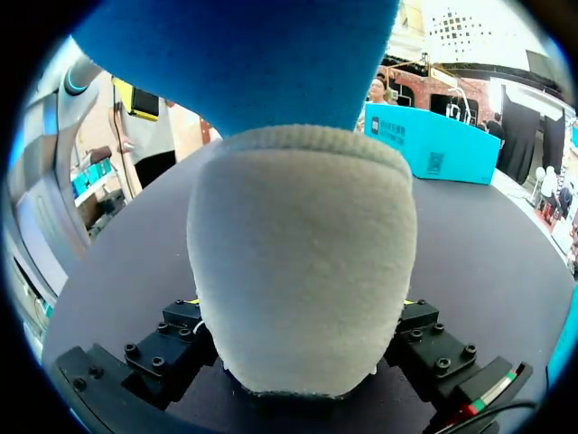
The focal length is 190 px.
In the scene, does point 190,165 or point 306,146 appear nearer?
point 306,146

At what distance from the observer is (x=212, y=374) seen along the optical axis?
0.277ft

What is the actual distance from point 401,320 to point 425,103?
6.998 m

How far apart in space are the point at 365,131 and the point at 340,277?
2.165 feet

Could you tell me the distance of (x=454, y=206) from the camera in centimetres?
24.0

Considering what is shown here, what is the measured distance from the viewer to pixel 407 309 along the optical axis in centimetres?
7.0

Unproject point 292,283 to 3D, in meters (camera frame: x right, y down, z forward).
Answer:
(-0.002, 0.015, 0.044)

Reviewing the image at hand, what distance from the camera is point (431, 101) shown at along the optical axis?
4098 millimetres

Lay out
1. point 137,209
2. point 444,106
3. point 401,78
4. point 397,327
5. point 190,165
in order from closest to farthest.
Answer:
point 397,327 < point 137,209 < point 190,165 < point 444,106 < point 401,78

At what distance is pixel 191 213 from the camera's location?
0.049 meters

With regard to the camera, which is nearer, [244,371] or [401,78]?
[244,371]

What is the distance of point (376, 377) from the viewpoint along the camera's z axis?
0.273ft

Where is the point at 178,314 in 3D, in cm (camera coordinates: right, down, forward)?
(-5.3, 3.9, 6.2)

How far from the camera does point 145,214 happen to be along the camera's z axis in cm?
25.5

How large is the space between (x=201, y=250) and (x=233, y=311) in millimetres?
19

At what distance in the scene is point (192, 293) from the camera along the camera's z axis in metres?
0.138

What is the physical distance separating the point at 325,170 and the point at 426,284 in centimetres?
15.8

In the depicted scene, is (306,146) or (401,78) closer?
(306,146)

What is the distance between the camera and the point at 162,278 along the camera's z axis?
0.148 m

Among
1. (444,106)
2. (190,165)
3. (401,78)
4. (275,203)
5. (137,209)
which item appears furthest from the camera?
(401,78)

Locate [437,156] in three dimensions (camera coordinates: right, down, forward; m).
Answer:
(0.274, -0.132, 0.295)

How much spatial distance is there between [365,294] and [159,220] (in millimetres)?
307

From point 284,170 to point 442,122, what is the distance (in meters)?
0.388
